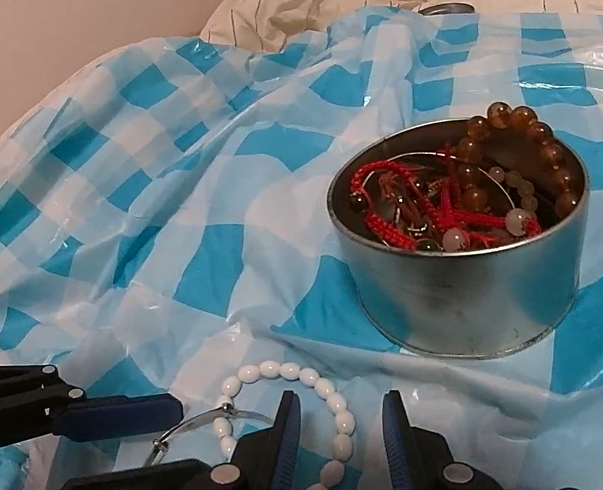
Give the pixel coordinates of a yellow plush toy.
yellow plush toy not found
What is the distance between the camera and the surface at 99,189? Answer in millimetres. A rough figure will do.
355 mm
Let me know the depth of the round metal tin located at 462,293. Answer in millimetres. A rough figure will do.
101 mm
How far away does the surface at 326,231 sit from the point where this was shot? Answer in millimetres. A rough figure will do.
195 mm
